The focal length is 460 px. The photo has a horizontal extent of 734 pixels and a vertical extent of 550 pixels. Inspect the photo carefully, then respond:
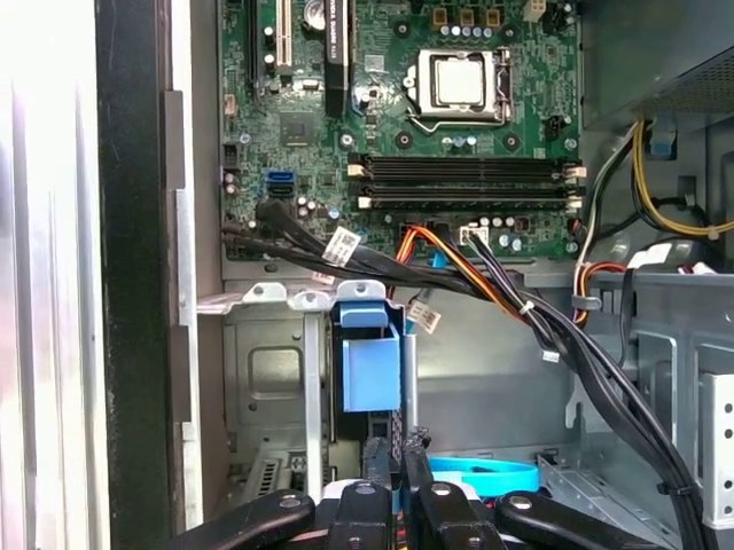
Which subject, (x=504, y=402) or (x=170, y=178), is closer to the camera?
(x=170, y=178)

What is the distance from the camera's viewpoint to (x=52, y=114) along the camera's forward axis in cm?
29.9

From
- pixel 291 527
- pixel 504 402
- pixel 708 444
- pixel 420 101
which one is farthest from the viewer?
pixel 504 402

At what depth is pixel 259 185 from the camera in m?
0.30

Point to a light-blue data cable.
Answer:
(482, 474)

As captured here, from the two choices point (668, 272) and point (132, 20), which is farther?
point (668, 272)

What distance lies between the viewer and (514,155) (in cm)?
31.5

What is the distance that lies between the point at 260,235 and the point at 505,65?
202mm

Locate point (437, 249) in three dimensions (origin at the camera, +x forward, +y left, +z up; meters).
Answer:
(0.273, -0.042, 0.019)

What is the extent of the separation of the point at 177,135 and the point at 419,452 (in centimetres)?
12.9

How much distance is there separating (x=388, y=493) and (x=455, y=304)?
9.10 inches

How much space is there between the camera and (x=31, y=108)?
0.30m

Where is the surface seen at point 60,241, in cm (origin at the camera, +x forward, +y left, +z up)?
(30.1, 20.6, 2.6)

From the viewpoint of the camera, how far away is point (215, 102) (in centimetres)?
28.5

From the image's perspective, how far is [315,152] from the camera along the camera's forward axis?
30.1cm

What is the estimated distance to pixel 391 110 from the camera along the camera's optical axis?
12.03 inches

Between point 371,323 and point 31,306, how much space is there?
264mm

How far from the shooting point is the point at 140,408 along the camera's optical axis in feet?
0.46
